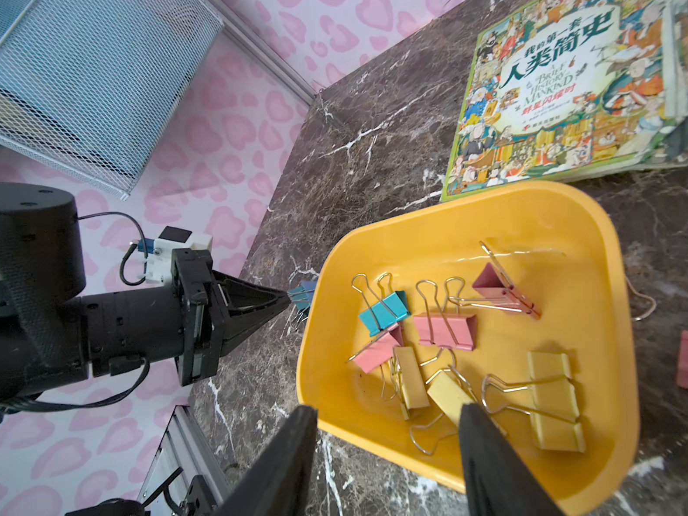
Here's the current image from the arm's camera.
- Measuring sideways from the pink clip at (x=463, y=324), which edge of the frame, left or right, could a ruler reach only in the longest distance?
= left
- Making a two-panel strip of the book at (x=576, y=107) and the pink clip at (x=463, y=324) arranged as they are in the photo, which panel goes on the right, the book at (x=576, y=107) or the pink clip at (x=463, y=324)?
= the book
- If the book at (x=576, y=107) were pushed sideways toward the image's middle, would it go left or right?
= left
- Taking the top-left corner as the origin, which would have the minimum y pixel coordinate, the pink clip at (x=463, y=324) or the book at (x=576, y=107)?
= the book
